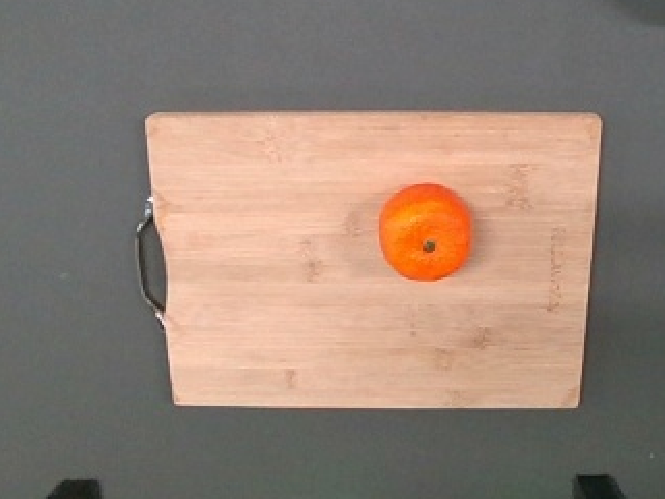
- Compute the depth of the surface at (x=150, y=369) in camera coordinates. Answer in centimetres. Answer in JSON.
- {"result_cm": 67.2}
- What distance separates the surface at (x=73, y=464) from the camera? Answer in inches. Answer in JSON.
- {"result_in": 27.9}
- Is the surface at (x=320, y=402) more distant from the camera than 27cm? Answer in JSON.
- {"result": true}
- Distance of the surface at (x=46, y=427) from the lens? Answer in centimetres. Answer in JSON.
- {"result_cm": 69.9}
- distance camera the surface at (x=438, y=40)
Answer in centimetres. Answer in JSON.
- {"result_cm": 56.5}
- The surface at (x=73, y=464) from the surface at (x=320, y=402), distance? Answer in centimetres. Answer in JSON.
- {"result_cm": 22.5}
